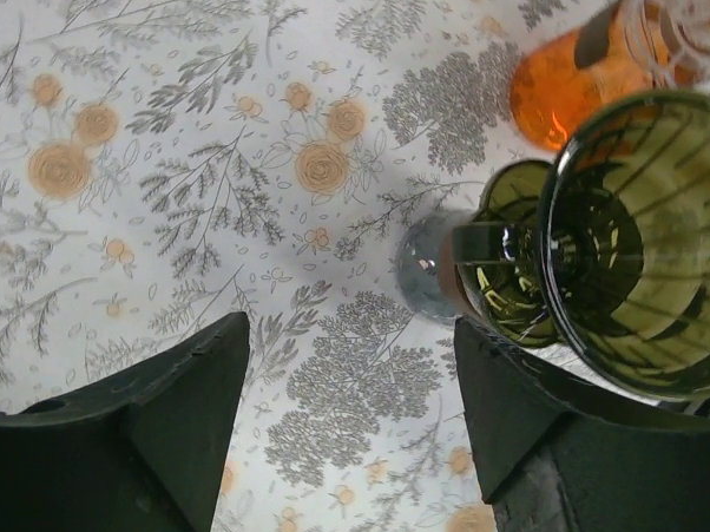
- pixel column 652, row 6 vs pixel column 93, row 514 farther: pixel column 652, row 6
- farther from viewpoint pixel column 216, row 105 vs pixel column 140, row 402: pixel column 216, row 105
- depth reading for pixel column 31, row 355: 31.2 cm
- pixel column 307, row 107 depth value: 34.2 cm
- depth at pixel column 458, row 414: 35.7 cm
